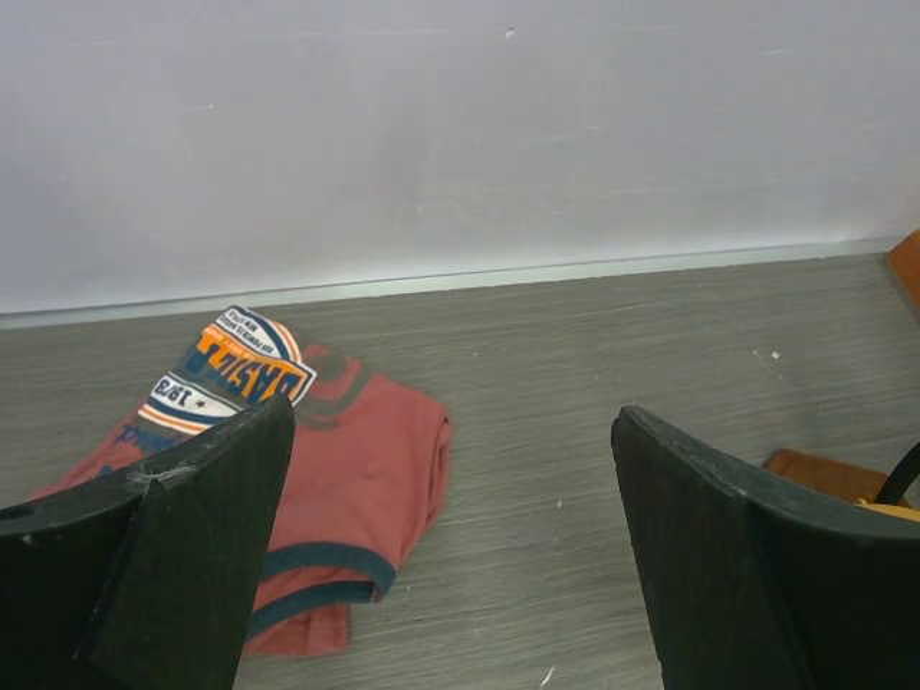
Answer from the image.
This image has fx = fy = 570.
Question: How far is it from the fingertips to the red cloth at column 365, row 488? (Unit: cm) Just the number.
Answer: 28

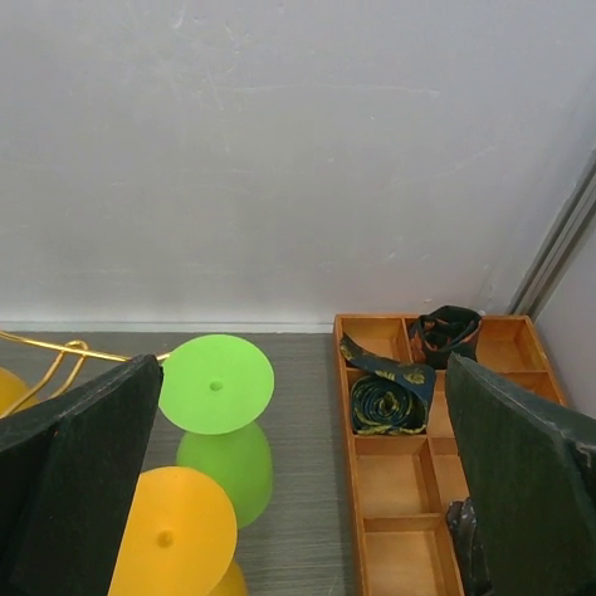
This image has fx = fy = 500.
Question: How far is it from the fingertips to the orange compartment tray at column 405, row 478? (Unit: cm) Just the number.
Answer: 44

